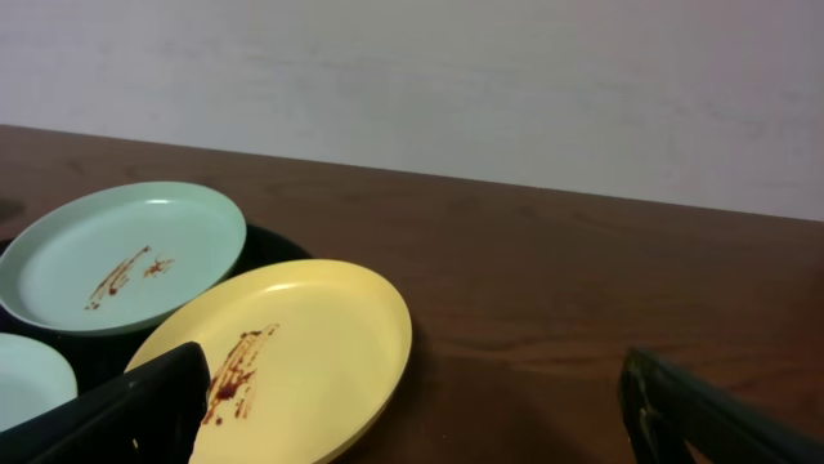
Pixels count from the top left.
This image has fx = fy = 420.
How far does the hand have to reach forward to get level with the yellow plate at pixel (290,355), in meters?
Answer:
0.149 m
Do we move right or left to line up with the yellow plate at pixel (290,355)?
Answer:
left
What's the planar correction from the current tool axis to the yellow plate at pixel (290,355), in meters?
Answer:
left 0.080 m, then down 0.122 m
